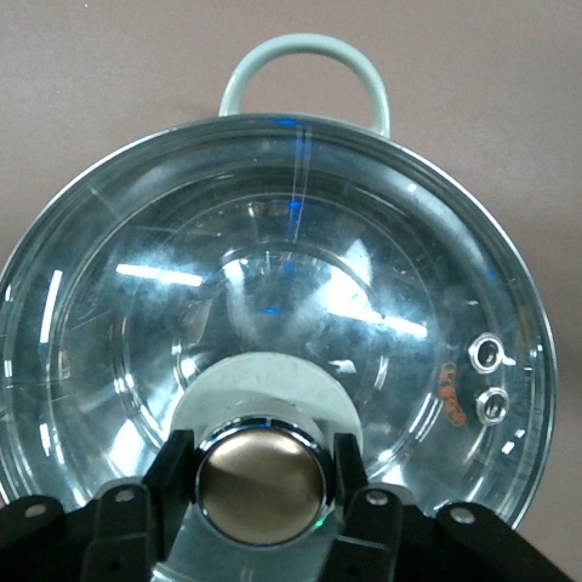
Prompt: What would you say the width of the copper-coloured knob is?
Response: 0.04 meters

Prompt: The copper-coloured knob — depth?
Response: 0.14 meters

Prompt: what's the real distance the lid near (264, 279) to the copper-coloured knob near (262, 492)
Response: 0.09 meters

